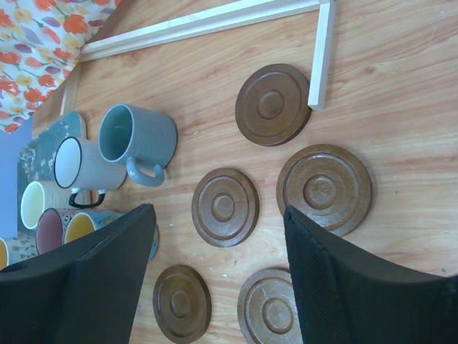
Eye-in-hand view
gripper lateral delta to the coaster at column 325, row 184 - 5 inches right.
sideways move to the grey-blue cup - 5 inches left.
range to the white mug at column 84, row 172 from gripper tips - 16 inches.
